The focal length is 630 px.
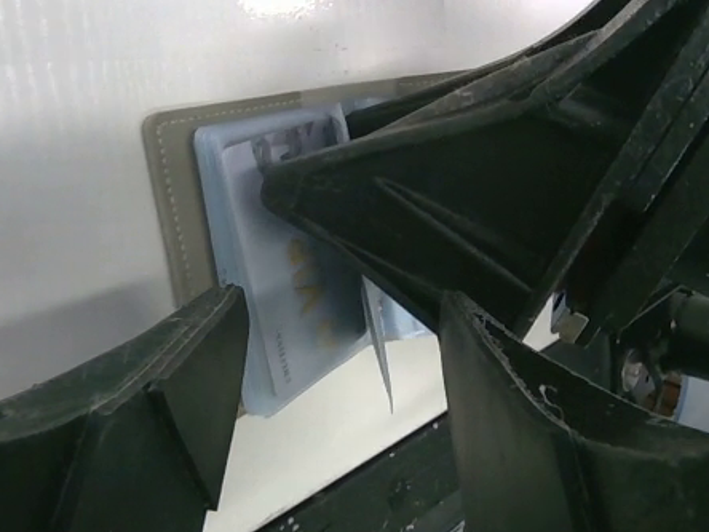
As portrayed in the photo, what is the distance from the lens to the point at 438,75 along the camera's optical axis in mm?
259

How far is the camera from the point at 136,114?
17.7cm

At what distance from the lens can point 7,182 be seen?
15.8 cm

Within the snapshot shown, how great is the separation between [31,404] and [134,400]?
12 millimetres

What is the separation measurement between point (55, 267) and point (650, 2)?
15.6 centimetres

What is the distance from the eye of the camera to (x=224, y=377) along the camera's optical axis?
4.80 inches

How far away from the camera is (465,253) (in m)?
0.158

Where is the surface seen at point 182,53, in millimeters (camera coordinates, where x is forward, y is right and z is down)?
(183, -51, -63)

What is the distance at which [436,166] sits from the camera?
15.5 cm

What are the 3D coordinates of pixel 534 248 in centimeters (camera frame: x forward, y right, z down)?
(15.2, 4.4, -0.4)

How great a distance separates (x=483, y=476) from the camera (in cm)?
8.9

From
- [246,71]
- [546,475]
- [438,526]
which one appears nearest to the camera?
[546,475]

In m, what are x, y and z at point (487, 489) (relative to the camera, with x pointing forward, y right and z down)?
(0.087, 0.018, 0.030)

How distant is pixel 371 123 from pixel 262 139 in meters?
0.044

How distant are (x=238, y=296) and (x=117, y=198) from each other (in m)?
0.067

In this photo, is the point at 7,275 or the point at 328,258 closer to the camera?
the point at 7,275

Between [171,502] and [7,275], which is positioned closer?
[171,502]

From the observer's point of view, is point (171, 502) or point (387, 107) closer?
point (171, 502)

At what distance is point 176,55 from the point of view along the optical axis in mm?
182

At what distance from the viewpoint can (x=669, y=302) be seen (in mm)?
459

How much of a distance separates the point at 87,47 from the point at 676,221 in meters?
0.155

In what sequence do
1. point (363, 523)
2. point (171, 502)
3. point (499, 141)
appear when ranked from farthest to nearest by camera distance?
1. point (363, 523)
2. point (499, 141)
3. point (171, 502)

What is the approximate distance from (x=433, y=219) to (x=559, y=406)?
0.085m
